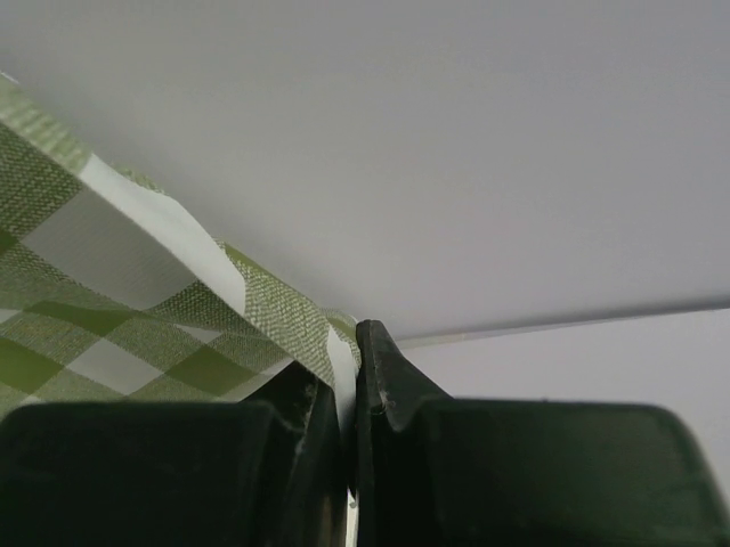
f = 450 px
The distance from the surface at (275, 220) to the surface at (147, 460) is 0.34 m.
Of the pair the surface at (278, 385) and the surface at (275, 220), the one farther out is the surface at (275, 220).
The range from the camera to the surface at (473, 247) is 0.37 m.
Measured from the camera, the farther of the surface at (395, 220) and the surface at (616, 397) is the surface at (616, 397).
